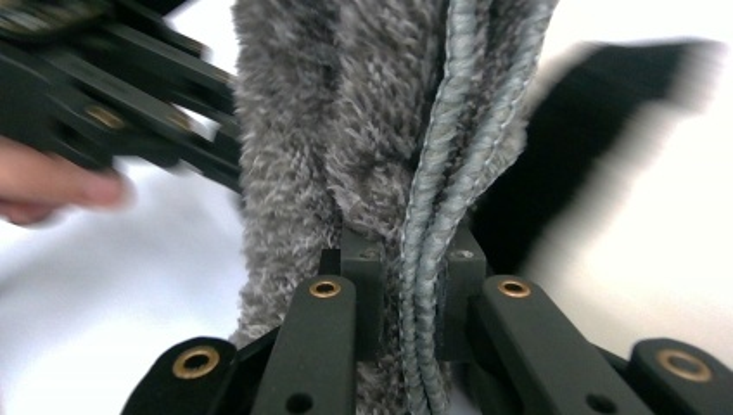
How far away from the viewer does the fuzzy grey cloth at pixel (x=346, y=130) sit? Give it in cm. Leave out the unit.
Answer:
8.5
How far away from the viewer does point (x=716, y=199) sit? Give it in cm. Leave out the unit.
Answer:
17.9
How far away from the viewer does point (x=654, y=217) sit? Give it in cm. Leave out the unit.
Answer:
18.2
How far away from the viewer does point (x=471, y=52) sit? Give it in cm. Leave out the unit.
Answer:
7.0
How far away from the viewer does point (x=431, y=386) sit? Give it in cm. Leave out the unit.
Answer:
8.4
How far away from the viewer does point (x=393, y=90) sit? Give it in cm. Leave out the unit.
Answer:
7.9
